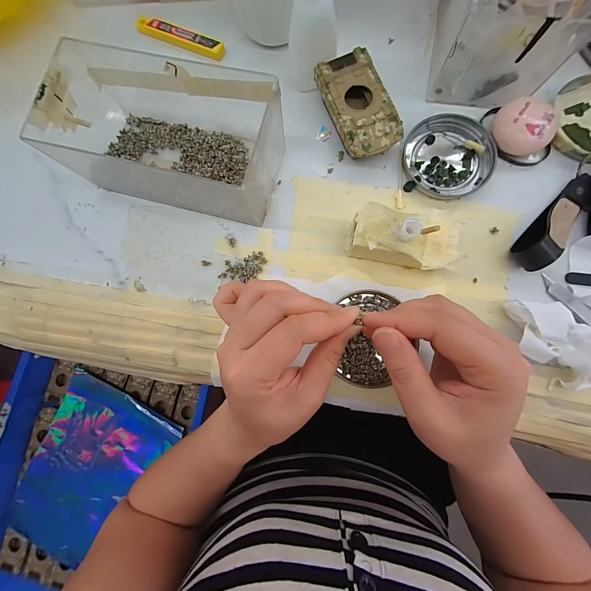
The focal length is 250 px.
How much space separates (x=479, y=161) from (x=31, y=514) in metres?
0.903

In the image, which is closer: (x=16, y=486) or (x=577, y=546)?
(x=577, y=546)

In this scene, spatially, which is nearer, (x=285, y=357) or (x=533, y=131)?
(x=285, y=357)

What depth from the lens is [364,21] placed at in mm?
260

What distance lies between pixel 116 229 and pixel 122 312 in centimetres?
8.7

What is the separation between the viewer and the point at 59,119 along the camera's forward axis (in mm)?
207

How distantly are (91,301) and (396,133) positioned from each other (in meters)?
0.316

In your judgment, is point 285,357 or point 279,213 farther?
point 279,213

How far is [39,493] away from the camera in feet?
1.604

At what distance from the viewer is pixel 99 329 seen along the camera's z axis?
234 mm

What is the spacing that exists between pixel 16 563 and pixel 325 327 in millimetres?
785

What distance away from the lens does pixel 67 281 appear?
245 millimetres

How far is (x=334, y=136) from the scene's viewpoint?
0.248 meters

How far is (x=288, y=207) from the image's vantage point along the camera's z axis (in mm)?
242

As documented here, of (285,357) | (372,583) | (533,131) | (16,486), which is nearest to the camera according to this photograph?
(285,357)

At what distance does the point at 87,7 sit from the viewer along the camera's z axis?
0.971 feet

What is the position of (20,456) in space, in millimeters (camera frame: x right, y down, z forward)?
(-535, 313, 495)

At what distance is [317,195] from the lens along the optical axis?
0.797 feet

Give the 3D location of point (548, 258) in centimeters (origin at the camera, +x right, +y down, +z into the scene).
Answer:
(19.9, -2.9, 19.9)

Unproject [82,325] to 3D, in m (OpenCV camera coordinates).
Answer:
(-0.196, 0.028, 0.234)

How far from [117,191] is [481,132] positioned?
352mm

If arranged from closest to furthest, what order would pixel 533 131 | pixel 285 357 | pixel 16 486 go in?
pixel 285 357, pixel 533 131, pixel 16 486

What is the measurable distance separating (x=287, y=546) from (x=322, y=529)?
3.1 centimetres
